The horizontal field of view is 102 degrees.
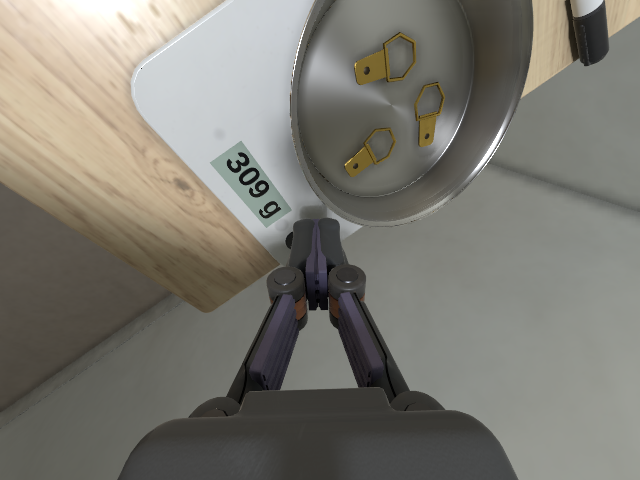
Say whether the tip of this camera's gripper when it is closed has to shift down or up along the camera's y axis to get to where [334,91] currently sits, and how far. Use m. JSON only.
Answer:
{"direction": "up", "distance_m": 0.093}

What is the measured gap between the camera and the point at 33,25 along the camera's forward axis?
121 millimetres

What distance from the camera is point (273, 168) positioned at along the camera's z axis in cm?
17.5

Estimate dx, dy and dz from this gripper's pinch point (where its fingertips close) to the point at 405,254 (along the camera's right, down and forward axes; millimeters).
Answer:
(241, 35, 585)

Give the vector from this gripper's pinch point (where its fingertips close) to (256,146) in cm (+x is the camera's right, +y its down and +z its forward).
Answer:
(-3.9, -6.5, 2.8)

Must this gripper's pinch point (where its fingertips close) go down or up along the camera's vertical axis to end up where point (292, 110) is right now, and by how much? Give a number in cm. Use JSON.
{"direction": "up", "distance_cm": 6.8}

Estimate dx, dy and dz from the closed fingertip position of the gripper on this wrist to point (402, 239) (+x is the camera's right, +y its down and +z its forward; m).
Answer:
(0.246, -0.007, 0.626)

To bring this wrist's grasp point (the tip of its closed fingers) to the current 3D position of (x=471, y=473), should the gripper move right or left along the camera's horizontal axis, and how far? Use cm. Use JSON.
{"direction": "right", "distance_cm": 2.6}

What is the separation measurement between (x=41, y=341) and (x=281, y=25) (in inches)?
63.01

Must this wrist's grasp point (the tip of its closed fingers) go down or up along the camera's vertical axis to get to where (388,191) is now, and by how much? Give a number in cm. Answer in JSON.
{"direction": "up", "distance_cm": 4.4}

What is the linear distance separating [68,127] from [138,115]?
36 millimetres

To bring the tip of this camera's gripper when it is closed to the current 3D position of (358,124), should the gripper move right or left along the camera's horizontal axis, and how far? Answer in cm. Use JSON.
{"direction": "right", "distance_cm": 2.6}

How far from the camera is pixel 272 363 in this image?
78 millimetres

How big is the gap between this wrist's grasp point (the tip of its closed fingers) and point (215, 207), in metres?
0.101

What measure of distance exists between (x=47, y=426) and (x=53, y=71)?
145.8 centimetres

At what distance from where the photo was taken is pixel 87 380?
3.442ft

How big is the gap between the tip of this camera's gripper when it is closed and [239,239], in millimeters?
102

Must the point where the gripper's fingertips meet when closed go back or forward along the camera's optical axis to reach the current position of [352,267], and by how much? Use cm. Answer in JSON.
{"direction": "back", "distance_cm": 3.2}

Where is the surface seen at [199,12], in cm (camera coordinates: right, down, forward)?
(-6.4, -12.1, 13.7)

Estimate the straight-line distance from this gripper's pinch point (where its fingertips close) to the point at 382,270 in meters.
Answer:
0.617
